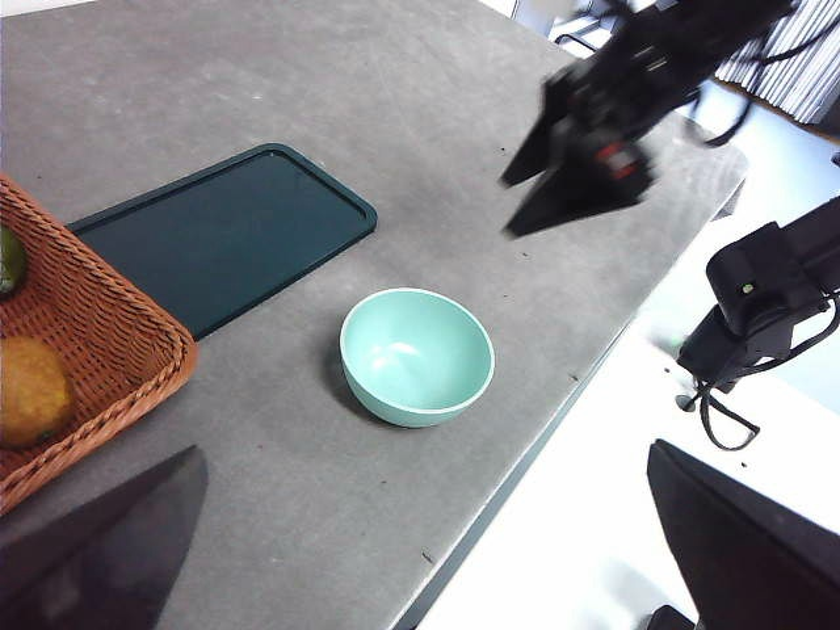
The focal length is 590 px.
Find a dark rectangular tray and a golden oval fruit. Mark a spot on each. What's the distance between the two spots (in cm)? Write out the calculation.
Dark rectangular tray: pixel (230, 230), depth ≈ 55.8 cm
Golden oval fruit: pixel (11, 261), depth ≈ 42.5 cm
Offset across the image ≈ 11.8 cm
Depth offset = 55.8 − 42.5 = 13.3 cm
Total distance = √(offset across the image² + depth offset²) = √(11.8² + 13.3²) = 17.8 cm
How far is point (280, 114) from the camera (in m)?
0.707
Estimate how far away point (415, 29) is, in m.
0.941
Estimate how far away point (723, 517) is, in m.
0.094
